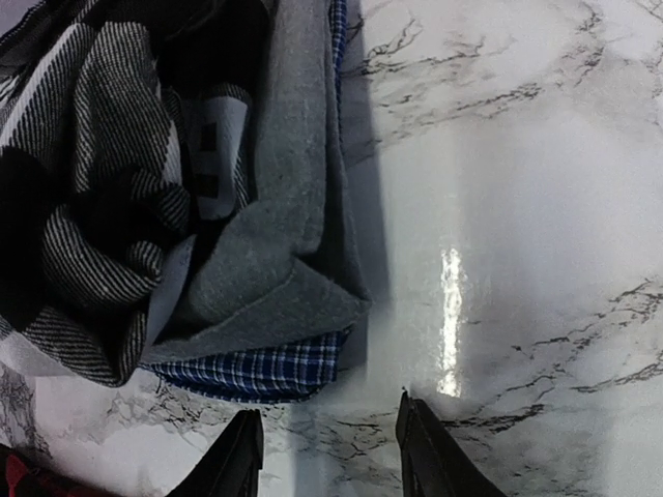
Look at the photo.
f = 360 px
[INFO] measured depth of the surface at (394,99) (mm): 122
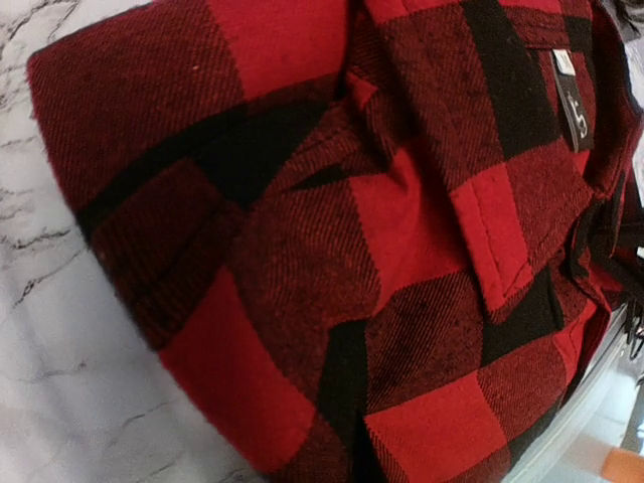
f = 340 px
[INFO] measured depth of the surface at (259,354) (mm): 64
